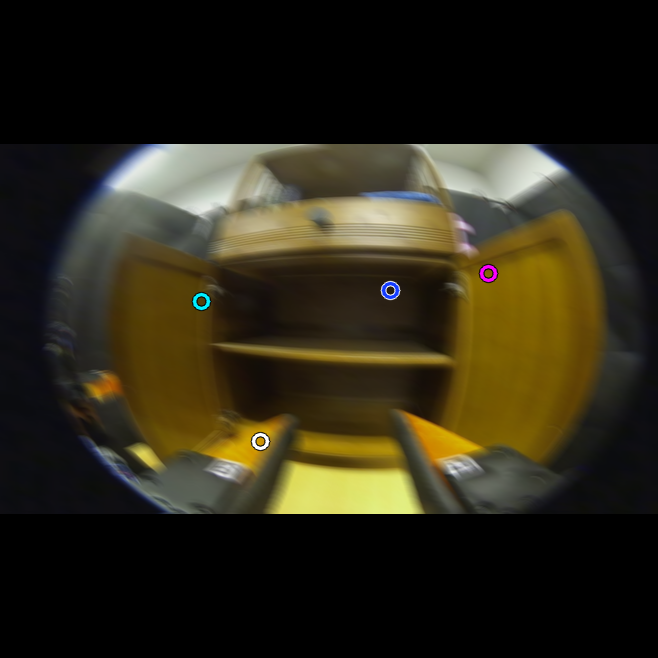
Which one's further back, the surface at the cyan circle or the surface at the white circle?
surface at the cyan circle
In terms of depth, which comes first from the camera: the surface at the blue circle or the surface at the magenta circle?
surface at the magenta circle
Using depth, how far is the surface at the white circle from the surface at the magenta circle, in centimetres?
37.3
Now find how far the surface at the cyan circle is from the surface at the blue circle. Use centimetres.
64.6
